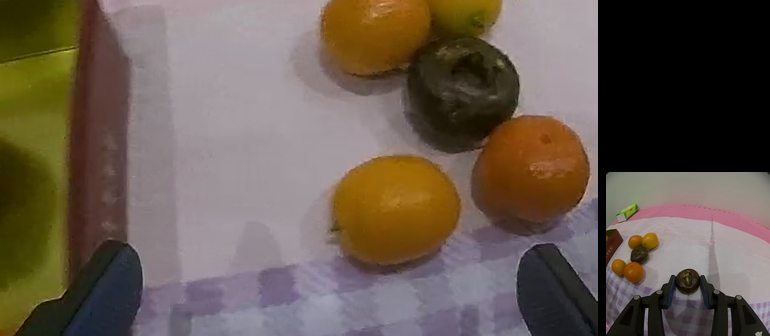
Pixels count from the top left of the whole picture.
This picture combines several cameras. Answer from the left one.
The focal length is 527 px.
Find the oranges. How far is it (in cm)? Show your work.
Pixel: (395, 221)
Opposite edges: (330, 212), (461, 212)
Size in the image = 461 - 330 = 131 px
True size ≈ 4.1 cm
Depth = focal length * true size / size in the image = 527 * 4.1 / 131 = 16.5 cm
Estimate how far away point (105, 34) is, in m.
0.181
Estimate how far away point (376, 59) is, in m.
0.190
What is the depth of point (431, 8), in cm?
19.9
